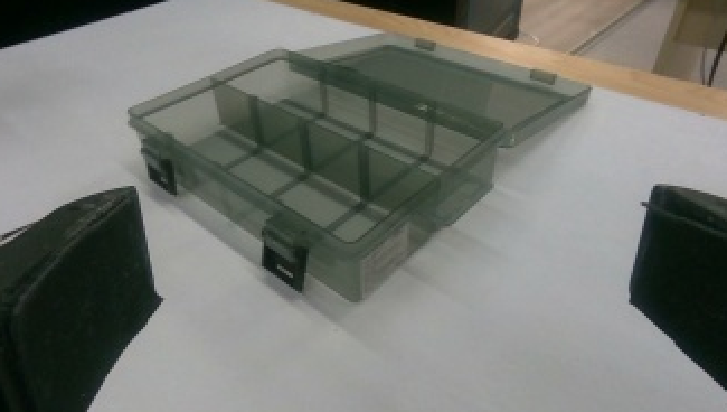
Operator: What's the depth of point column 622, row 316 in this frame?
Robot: 21.9 cm
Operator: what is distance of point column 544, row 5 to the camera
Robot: 280.4 cm
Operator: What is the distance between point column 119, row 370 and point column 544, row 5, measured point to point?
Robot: 308.7 cm
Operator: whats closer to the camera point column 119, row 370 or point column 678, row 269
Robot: Point column 678, row 269
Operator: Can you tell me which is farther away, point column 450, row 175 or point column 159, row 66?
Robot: Point column 159, row 66
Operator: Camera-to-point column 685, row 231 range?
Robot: 7.2 cm
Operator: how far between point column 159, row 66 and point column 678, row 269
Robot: 49.9 cm
